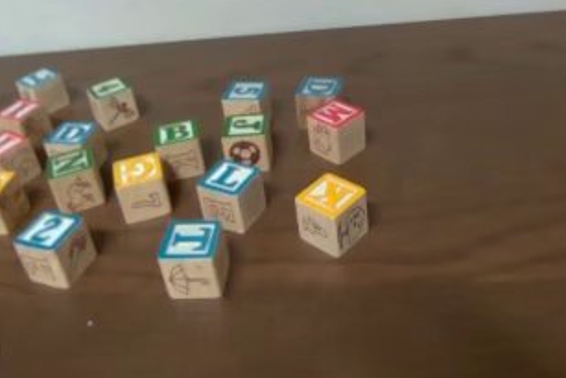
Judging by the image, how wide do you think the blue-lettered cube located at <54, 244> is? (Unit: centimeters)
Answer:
About 4.4 centimeters
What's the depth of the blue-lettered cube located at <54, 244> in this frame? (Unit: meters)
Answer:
About 0.327 meters
